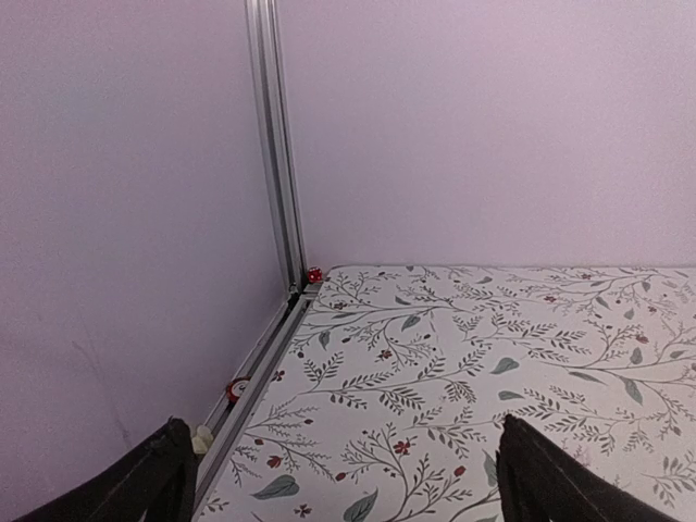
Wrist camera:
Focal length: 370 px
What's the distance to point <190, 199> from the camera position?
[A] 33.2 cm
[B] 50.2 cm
[A]
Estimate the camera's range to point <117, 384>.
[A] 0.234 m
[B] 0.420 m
[A]
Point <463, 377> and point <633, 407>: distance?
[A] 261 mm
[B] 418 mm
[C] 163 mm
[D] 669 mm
[C]
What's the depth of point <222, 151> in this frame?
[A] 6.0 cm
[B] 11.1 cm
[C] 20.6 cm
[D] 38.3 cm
[D]
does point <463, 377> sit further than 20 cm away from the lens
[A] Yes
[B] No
[A]
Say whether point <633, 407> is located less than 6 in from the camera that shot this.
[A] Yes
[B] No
[B]
